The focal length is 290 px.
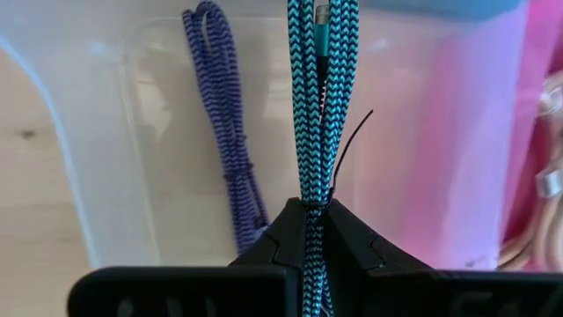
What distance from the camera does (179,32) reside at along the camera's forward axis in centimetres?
12.9

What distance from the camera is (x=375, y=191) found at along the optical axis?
177 mm

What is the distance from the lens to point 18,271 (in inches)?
5.11

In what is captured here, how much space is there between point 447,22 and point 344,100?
0.124 metres

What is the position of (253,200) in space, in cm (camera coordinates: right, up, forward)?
(-1.6, -2.1, 15.3)

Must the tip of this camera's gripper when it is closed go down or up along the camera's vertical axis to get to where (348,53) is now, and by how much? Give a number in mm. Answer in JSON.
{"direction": "up", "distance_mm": 53}

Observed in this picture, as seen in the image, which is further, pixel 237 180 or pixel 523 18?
pixel 523 18

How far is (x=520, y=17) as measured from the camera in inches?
6.91

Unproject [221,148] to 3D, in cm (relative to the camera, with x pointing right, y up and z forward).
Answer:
(-3.1, 0.6, 14.0)

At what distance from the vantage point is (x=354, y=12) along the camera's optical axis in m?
0.088

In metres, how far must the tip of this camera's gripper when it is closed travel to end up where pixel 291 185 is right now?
0.054

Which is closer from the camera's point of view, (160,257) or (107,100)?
(107,100)

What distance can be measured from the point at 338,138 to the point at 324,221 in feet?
0.089

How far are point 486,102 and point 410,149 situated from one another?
0.063 m

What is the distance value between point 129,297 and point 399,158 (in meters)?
0.171

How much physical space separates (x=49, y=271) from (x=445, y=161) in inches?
9.20

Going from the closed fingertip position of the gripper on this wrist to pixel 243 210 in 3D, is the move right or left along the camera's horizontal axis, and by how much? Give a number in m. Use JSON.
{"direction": "left", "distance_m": 0.032}

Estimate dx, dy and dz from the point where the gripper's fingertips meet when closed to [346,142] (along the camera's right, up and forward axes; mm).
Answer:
(26, 30, 55)

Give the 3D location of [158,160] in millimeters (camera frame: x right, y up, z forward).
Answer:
(-61, 0, 138)

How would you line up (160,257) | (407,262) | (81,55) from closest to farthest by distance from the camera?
(407,262)
(81,55)
(160,257)

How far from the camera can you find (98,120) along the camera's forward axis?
0.418 feet

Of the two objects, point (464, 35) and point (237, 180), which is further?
point (464, 35)

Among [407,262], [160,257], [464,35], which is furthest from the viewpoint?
[464,35]

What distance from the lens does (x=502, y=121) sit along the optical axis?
0.193 meters

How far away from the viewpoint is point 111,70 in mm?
125

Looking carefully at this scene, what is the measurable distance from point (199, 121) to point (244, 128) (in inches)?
0.88

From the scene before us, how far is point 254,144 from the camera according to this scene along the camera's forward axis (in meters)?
0.151
